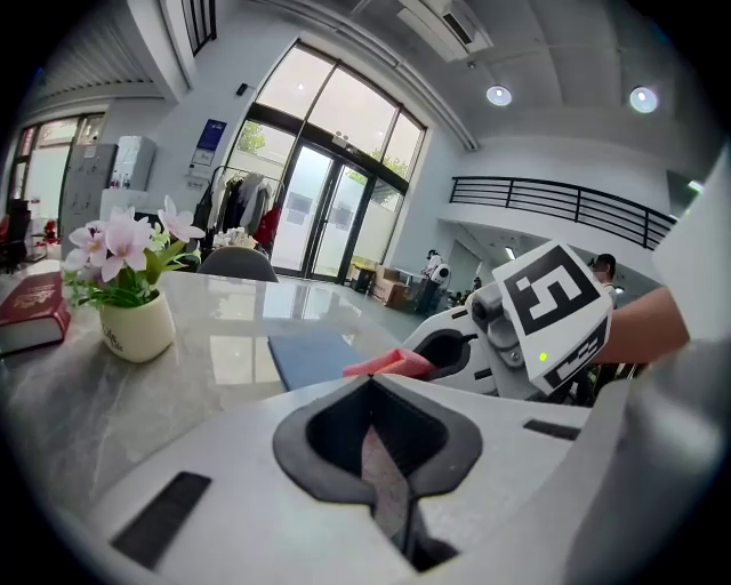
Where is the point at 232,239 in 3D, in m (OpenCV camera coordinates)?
(-2.192, -0.822, 2.352)

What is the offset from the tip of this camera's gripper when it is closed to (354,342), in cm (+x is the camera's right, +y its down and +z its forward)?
(-3.5, 6.9, 28.0)

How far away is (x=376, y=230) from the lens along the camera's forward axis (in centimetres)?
374.5

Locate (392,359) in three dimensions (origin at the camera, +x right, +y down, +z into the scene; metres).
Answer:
(0.022, 0.059, 0.139)

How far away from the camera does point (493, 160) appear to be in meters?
3.172

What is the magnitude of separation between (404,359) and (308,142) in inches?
143.89

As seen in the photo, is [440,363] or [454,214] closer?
[440,363]

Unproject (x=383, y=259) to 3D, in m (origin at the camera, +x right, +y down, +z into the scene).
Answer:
(0.397, -0.704, 4.046)

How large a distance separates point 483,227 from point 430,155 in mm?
2182

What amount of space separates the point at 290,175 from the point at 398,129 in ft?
9.076

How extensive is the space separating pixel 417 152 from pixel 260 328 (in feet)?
16.362

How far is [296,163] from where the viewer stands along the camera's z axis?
2.506 meters

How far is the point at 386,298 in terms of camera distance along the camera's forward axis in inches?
134.82

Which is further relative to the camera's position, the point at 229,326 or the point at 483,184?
the point at 483,184

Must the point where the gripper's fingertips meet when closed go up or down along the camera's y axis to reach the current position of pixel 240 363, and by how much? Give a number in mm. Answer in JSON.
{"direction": "down", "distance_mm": 59}

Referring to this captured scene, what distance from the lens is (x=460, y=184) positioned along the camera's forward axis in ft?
12.848

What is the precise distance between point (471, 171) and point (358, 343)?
5.423 metres

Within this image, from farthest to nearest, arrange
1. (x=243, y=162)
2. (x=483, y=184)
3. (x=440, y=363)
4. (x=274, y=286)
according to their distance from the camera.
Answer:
(x=483, y=184)
(x=243, y=162)
(x=274, y=286)
(x=440, y=363)

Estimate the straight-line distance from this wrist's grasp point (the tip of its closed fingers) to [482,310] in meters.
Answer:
0.093

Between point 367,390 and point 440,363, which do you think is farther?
point 440,363

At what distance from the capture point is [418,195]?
143.37 inches

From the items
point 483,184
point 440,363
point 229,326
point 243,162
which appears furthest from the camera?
point 483,184

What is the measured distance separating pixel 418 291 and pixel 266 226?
3.475 meters

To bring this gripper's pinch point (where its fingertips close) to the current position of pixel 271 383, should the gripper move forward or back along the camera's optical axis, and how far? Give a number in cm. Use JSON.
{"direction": "forward", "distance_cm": 9.7}

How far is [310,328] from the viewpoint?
382 mm

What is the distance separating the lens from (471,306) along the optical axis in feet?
0.481

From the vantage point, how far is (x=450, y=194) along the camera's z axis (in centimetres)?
411.0
